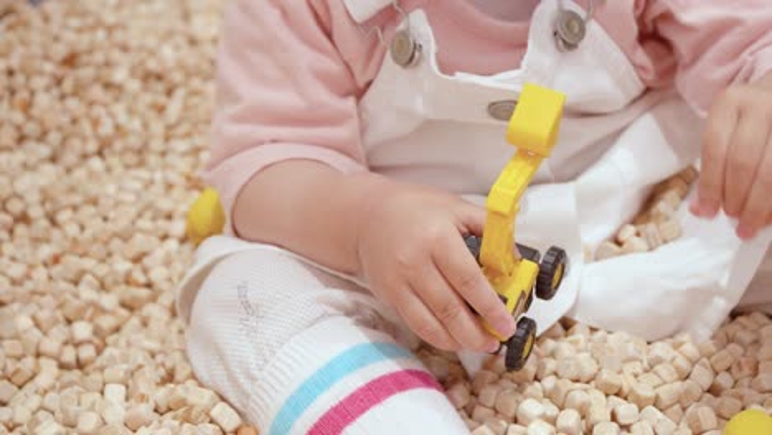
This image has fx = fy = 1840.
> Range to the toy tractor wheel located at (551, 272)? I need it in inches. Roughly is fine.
~33 inches.
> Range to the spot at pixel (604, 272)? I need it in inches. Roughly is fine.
~36 inches.
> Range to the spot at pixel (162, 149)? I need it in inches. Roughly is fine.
~44 inches.
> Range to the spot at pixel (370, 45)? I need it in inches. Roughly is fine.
~36 inches.
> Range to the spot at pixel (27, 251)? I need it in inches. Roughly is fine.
~41 inches.
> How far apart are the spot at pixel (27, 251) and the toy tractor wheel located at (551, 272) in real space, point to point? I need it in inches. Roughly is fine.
~14 inches.
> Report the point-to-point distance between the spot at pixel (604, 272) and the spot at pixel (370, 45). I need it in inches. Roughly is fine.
~6 inches.
